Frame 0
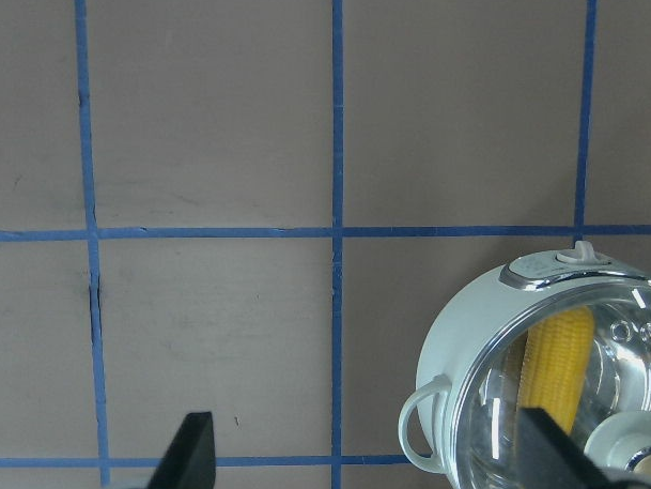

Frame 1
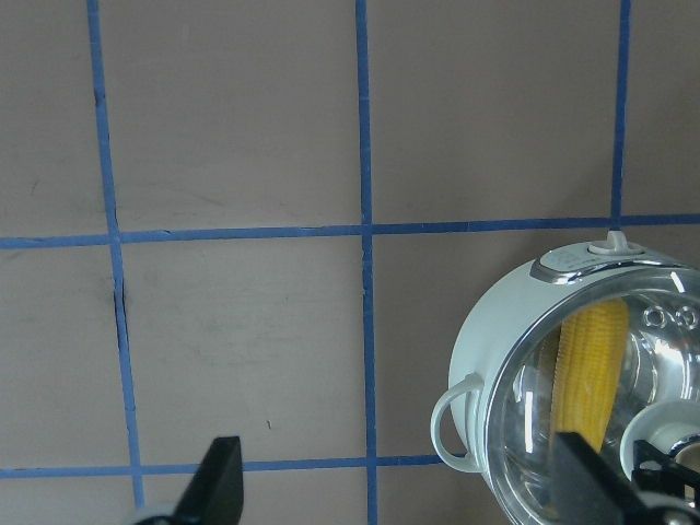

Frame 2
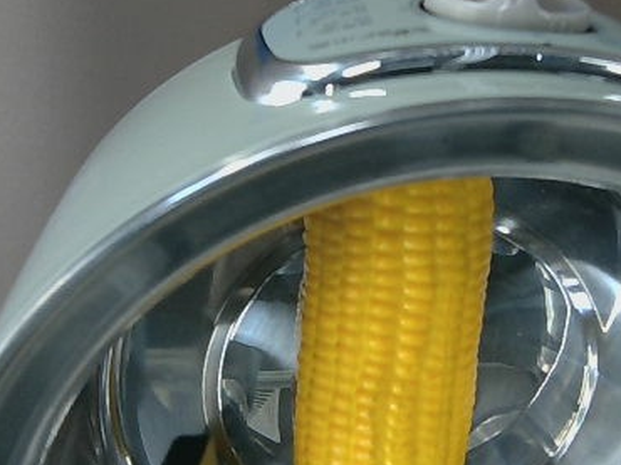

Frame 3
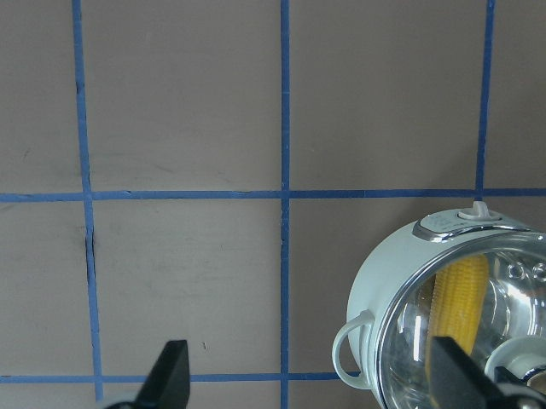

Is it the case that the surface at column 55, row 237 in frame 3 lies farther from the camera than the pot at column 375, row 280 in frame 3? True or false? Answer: True.
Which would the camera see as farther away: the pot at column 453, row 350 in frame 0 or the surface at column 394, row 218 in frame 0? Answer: Between the pot at column 453, row 350 in frame 0 and the surface at column 394, row 218 in frame 0, the object deeper in the scene is the surface at column 394, row 218 in frame 0.
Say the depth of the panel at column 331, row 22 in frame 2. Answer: Along the camera's viewing axis, the panel at column 331, row 22 in frame 2 is 17.6 centimeters out.
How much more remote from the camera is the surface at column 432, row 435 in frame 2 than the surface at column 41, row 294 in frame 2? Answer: The range offset of the surface at column 432, row 435 in frame 2 beyond the surface at column 41, row 294 in frame 2 is 6.9 centimeters.
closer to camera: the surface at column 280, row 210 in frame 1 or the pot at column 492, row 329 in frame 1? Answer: Between the surface at column 280, row 210 in frame 1 and the pot at column 492, row 329 in frame 1, the lens is nearest to the pot at column 492, row 329 in frame 1.
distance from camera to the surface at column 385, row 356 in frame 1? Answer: In camera coordinates, the surface at column 385, row 356 in frame 1 has a depth of 50.4 centimeters.
